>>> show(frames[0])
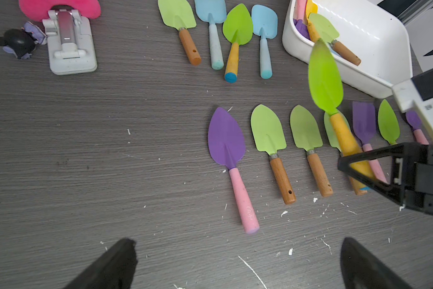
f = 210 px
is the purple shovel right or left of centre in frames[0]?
right

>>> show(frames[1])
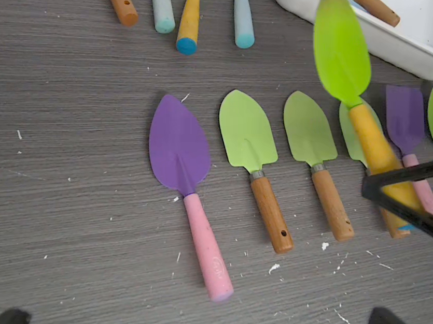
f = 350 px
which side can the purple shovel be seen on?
right

